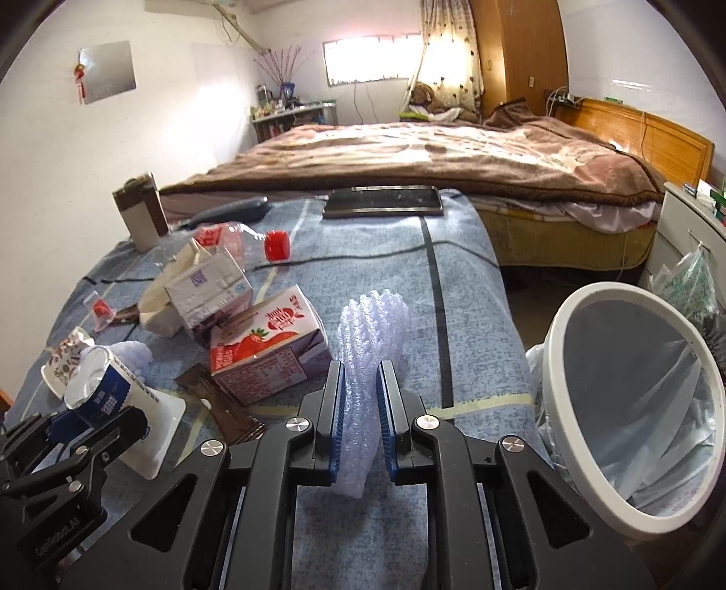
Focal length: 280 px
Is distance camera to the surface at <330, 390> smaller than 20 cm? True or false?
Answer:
true
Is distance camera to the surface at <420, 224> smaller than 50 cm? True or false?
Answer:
true
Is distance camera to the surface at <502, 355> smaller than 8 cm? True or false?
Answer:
false
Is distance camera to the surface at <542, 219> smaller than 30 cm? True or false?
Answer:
false
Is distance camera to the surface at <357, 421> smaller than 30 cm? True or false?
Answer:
true
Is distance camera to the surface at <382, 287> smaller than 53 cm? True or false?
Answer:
true
